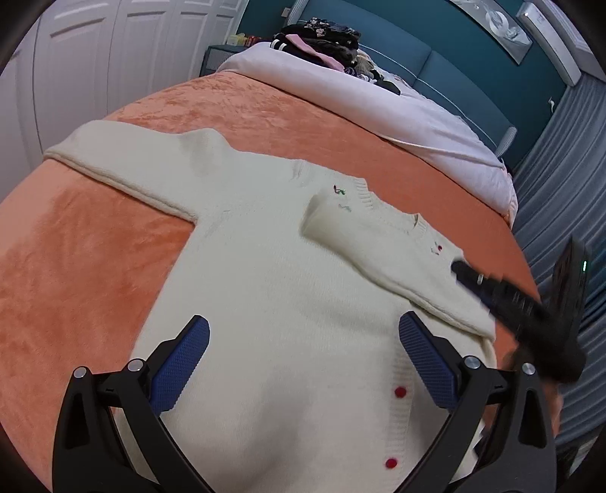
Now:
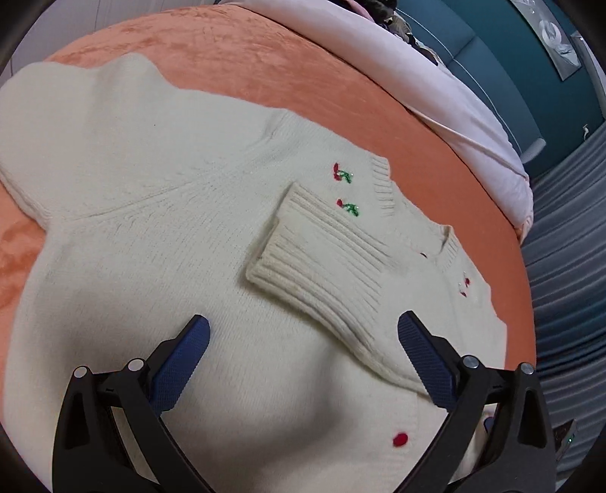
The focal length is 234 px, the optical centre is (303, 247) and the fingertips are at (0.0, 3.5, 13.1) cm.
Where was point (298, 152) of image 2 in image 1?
[313, 181]
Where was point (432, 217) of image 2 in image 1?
[403, 210]
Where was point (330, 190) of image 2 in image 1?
[334, 199]
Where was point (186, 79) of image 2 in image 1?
[236, 143]
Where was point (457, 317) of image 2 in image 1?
[432, 266]
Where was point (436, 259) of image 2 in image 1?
[408, 233]
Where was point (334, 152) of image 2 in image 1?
[332, 179]
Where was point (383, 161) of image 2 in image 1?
[362, 180]
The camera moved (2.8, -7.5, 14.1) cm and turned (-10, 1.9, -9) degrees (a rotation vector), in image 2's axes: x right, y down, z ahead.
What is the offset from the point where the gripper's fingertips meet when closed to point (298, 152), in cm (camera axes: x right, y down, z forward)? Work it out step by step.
Same point in image 1: (313, 181)
Lens distortion: too large to triangulate
Depth by eye ~ 17.5 cm
Right of the camera ~ -0.4 cm
Down from the camera ~ -7.5 cm
Offset = (right, down, depth) - fingertips = (-0.4, -7.5, 17.5) - (0.0, 3.5, 13.1) = (-0.4, -11.0, 4.4) cm
Between the fingers? no
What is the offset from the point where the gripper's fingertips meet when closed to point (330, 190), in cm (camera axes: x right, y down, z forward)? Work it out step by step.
Same point in image 1: (334, 199)
Lens distortion: small
With the camera's turn undone = (334, 199) rotated by (10, -1.9, 9) degrees = (338, 160)
Disparity in y = 160 - 190 = -30 px
Pixels from centre = 160 - 247 = -87 px
Depth = (focal length * move down - pixels from centre * move ahead) / disparity = (234 * (-7.5) - (-87) * 14.1) / (-30) = (-1755 - (-1226.7)) / (-30) = -528.3 / (-30) = 17.6 cm
Right of the camera = (x - centre x) * depth / focal length = (330 - 303) * 17.6 / 234 = 2.0 cm
Down from the camera = (y - centre y) * depth / focal length = (190 - 247) * 17.6 / 234 = -4.3 cm
Offset = (right, down, depth) - fingertips = (2.0, -4.3, 17.6) - (0.0, 3.5, 13.1) = (2.0, -7.8, 4.5) cm
Between the fingers? no
